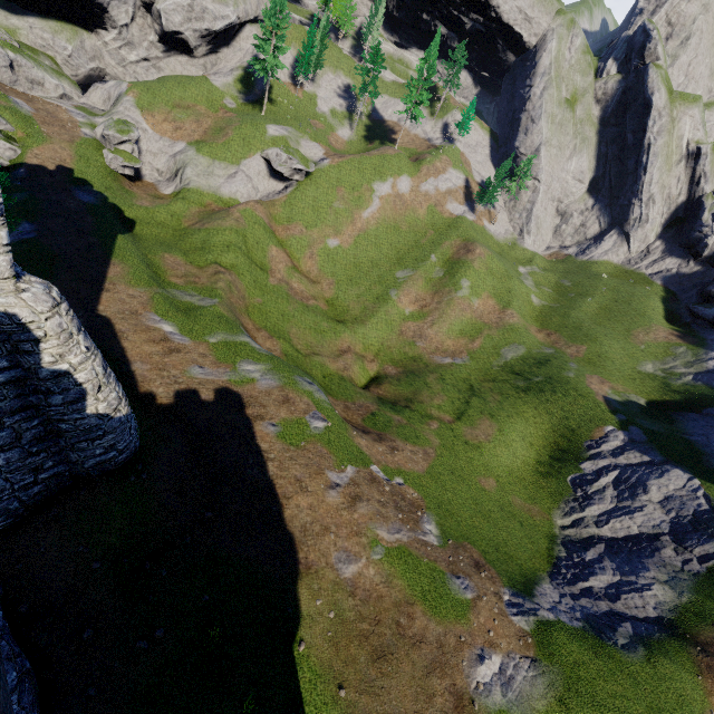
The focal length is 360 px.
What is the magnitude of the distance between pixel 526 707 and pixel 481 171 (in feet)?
248

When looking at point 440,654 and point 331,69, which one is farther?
point 331,69

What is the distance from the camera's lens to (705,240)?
188 feet

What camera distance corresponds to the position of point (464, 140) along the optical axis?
68938 millimetres

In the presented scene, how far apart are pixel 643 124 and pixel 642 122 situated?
54 cm

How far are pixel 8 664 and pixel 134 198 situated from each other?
151ft

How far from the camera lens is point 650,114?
60281 mm

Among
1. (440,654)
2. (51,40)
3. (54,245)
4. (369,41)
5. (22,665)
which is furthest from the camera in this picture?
(369,41)

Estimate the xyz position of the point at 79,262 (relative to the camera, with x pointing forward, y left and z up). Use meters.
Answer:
(29.34, 22.79, 7.75)

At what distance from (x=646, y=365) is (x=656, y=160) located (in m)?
38.5

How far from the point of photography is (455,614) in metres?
18.4

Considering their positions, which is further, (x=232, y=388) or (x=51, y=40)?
(x=51, y=40)

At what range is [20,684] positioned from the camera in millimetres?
10445

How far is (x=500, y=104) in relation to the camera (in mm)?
74938

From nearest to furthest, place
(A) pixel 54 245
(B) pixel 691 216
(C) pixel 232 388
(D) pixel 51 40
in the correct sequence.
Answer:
(C) pixel 232 388 → (A) pixel 54 245 → (D) pixel 51 40 → (B) pixel 691 216

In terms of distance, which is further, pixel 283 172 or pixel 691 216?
pixel 691 216

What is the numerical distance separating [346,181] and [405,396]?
3679cm

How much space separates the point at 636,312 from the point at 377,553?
186 feet

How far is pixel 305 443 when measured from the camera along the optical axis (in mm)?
23859

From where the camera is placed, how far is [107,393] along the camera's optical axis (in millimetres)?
13961

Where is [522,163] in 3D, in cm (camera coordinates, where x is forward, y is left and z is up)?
(5972, -2771, 3238)

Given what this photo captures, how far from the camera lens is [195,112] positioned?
53312mm

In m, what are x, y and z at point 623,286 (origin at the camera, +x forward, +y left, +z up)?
(58.72, -43.76, 11.65)
